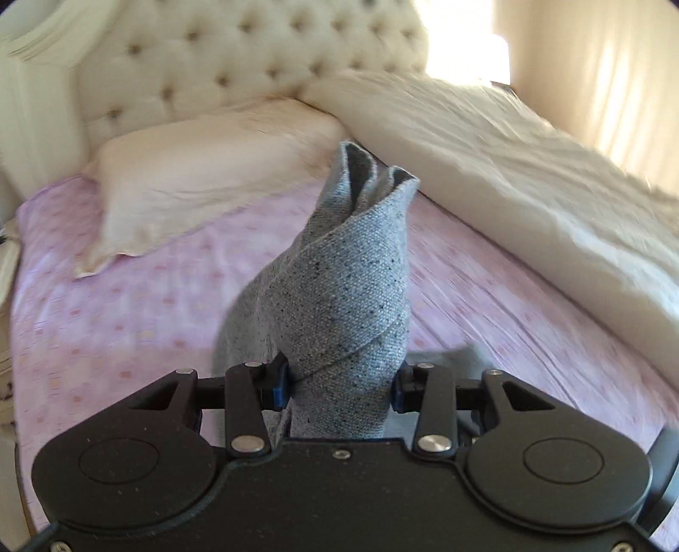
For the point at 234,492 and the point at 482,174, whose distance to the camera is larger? point at 482,174
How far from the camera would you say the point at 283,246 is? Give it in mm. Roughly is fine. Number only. 482
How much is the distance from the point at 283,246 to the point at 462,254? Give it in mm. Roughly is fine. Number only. 283
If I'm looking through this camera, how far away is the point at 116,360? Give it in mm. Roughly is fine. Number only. 320
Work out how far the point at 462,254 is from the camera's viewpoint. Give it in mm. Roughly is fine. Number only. 483
